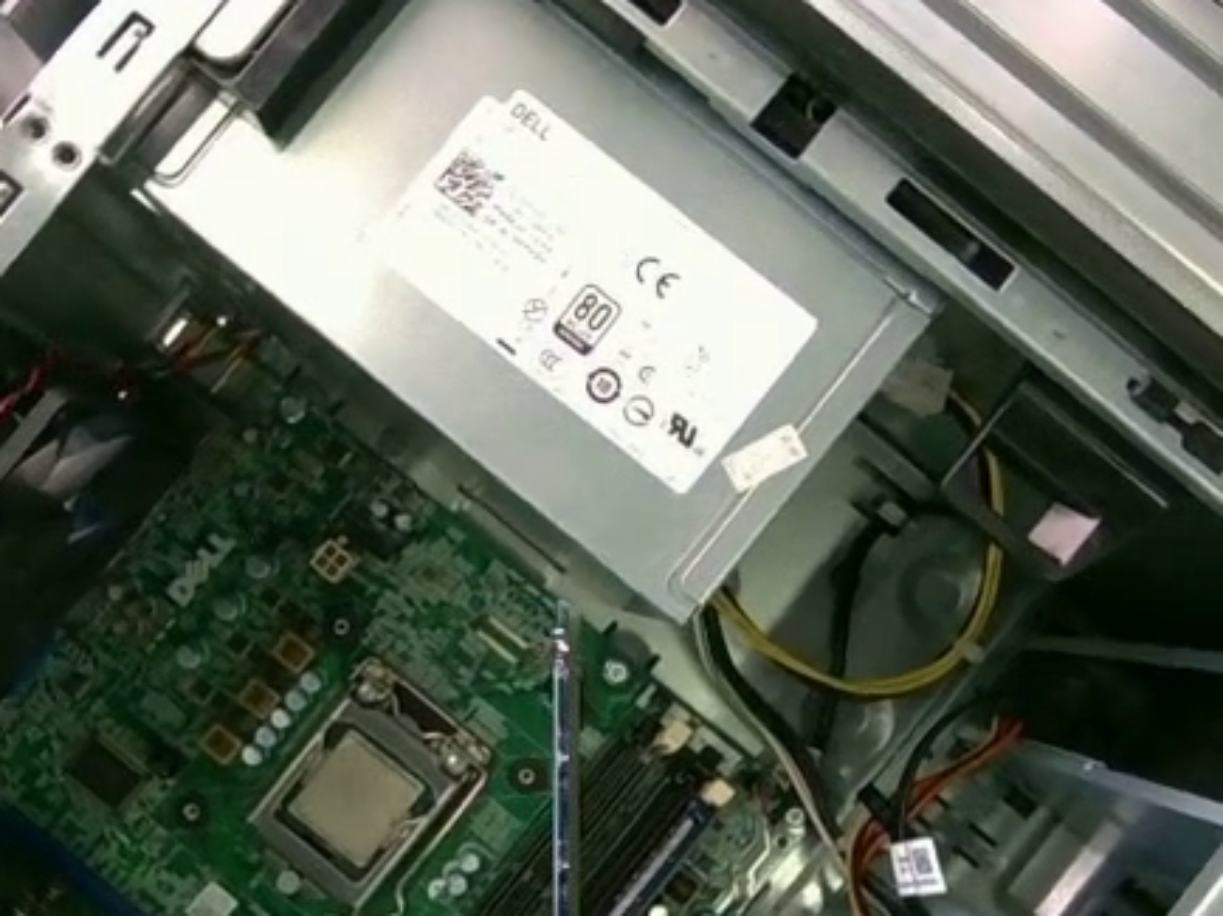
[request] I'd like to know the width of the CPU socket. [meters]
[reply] about 0.046 meters
